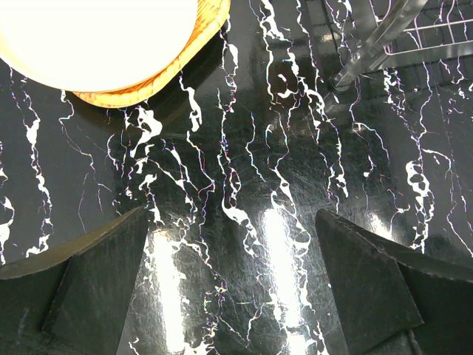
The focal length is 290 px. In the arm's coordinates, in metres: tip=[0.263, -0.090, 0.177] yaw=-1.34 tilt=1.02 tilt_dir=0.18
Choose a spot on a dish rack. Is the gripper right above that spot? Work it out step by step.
Dish rack: pixel (396, 25)
Where the gripper would land: (223, 220)
Offset right in the picture ≈ 0.132 m
Offset up in the picture ≈ 0.154 m
Picture right, in the arm's axes = (cos(yaw), sin(yaw)) = (cos(-1.34), sin(-1.34)) = (0.229, -0.973)
Picture up, in the arm's axes = (-sin(yaw), cos(yaw)) = (0.973, 0.229)
Move = offset right × picture right + offset up × picture up = 0.132 × (0.229, -0.973) + 0.154 × (0.973, 0.229) = (0.180, -0.093) m
Goal = tip + move = (0.263, -0.090) + (0.180, -0.093) = (0.443, -0.183) m
Length of the move = √(0.180² + (-0.093)²) = 0.203 m
Lined up (within 0.02 m)? 0.203 ≥ 0.02, so no
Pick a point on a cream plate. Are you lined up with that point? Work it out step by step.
Cream plate: pixel (87, 46)
Where the gripper would land: (223, 220)
Offset right in the picture ≈ -0.139 m
Offset up in the picture ≈ 0.169 m
Picture right, in the arm's axes = (cos(yaw), sin(yaw)) = (cos(-1.34), sin(-1.34)) = (0.229, -0.973)
Picture up, in the arm's axes = (-sin(yaw), cos(yaw)) = (0.973, 0.229)
Move = offset right × picture right + offset up × picture up = -0.139 × (0.229, -0.973) + 0.169 × (0.973, 0.229) = (0.133, 0.174) m
Goal = tip + move = (0.263, -0.090) + (0.133, 0.174) = (0.396, 0.084) m
Length of the move = √(0.133² + 0.174²) = 0.219 m
Lined up (within 0.02 m)? 0.219 ≥ 0.02, so no
